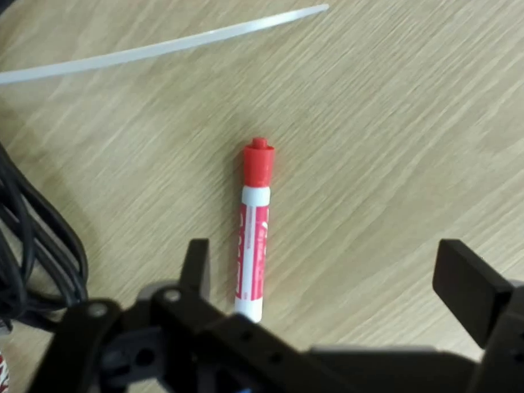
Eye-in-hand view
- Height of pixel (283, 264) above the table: 0 mm
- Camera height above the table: 246 mm
